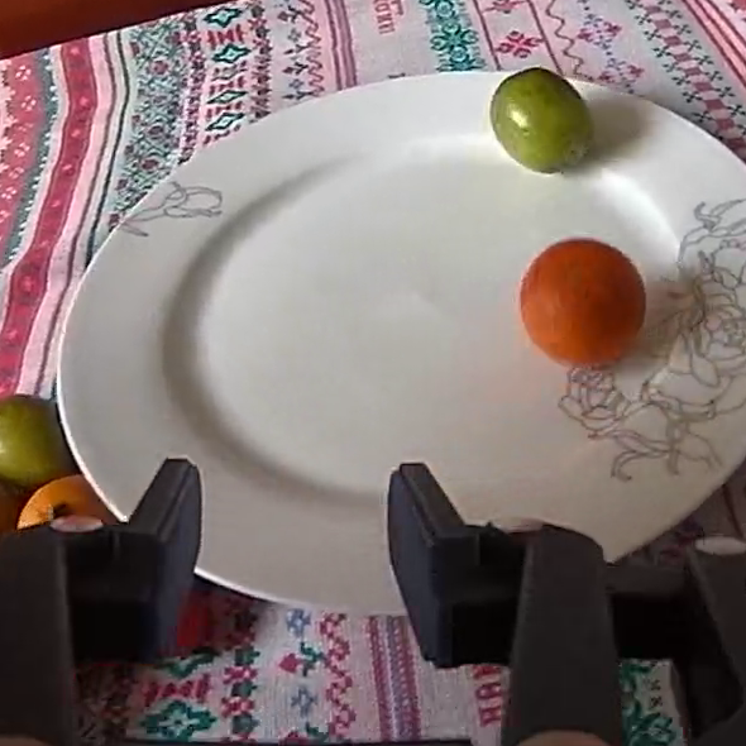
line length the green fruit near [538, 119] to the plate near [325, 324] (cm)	9.1
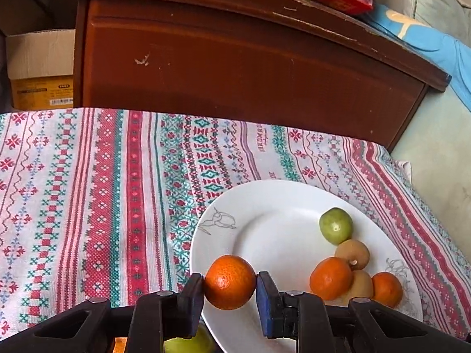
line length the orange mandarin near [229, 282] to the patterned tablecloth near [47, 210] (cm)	16.3
